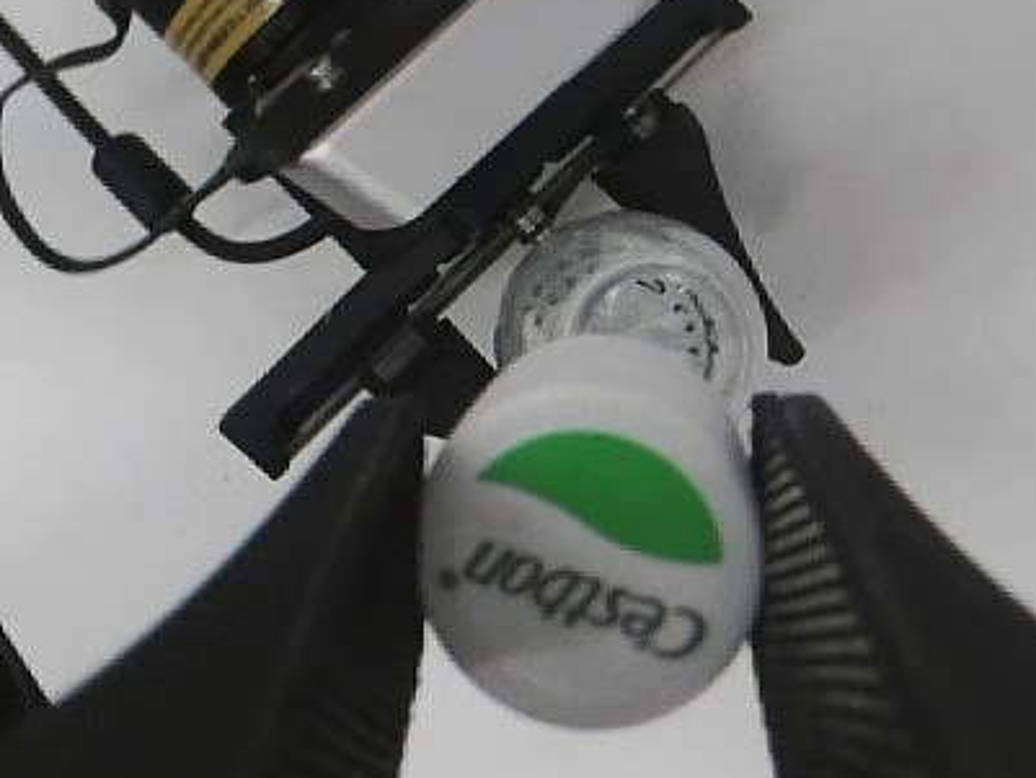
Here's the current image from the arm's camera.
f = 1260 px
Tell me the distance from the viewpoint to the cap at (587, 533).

4.2 in

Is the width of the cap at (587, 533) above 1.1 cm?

Yep

